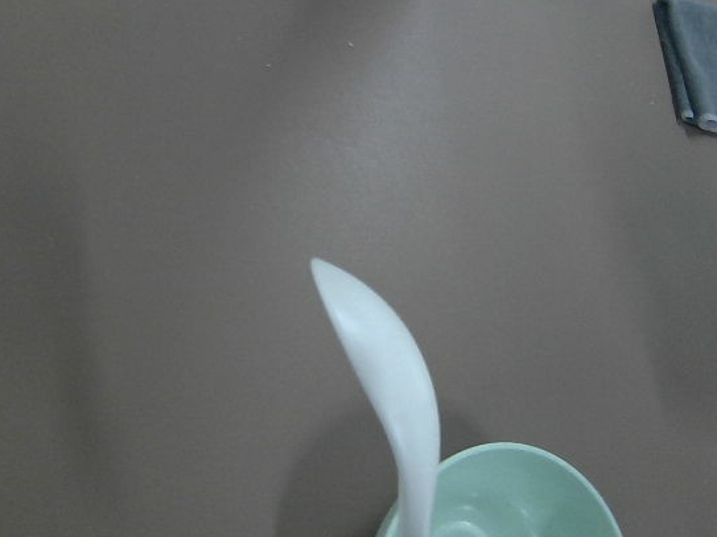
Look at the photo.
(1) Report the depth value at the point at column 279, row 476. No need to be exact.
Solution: about 0.31 m
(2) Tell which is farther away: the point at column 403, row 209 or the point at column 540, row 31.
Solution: the point at column 540, row 31
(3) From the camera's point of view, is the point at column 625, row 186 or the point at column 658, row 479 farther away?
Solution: the point at column 625, row 186
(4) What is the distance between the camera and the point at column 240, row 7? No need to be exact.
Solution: about 0.38 m
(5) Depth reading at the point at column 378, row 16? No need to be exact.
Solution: about 0.41 m
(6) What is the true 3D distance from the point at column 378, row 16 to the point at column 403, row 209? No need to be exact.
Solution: about 0.14 m
